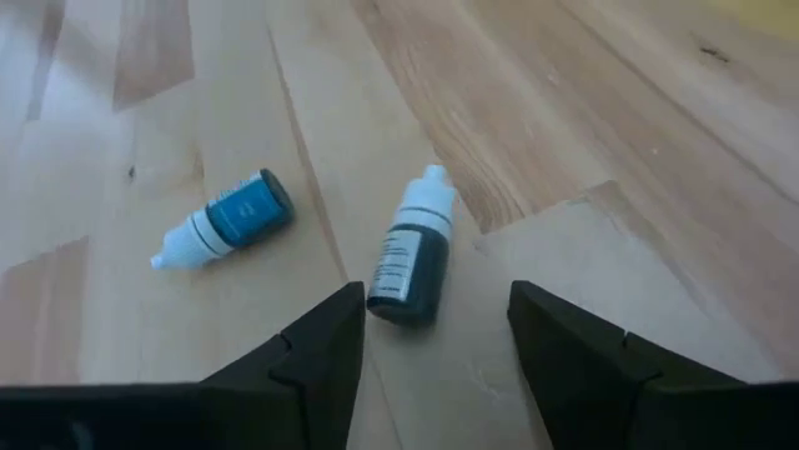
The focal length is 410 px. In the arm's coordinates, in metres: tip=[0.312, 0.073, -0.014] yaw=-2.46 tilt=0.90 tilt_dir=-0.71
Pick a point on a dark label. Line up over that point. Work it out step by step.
Dark label: pixel (412, 255)
Going straight down, the gripper lands at: (441, 296)
Gap right in the picture ~ -0.006 m
Gap up in the picture ~ 0.009 m
Picture right, in the arm's axes = (cos(yaw), sin(yaw)) = (cos(-2.46), sin(-2.46)) = (-0.777, -0.630)
Picture up, in the arm's axes = (-sin(yaw), cos(yaw)) = (0.630, -0.777)
Move = gap right * picture right + gap up * picture up = -0.006 * (-0.777, -0.630) + 0.009 * (0.630, -0.777) = (0.010, -0.003) m
Goal = tip + move = (0.312, 0.073) + (0.010, -0.003) = (0.322, 0.070) m
Distance to move = sqrt(0.010**2 + (-0.003)**2) = 0.010 m
Lined up before the move (within 0.02 m)? 0.010 < 0.02, so yes
